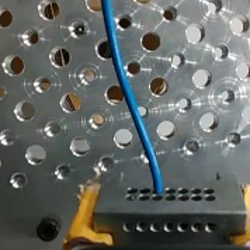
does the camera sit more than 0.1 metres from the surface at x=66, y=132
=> yes
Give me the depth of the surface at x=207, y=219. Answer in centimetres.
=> 10.6 centimetres
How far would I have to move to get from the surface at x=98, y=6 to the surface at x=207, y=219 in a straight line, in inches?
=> 4.5 inches
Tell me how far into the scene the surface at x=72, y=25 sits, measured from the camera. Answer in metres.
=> 0.187 metres
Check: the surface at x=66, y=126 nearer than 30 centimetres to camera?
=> yes
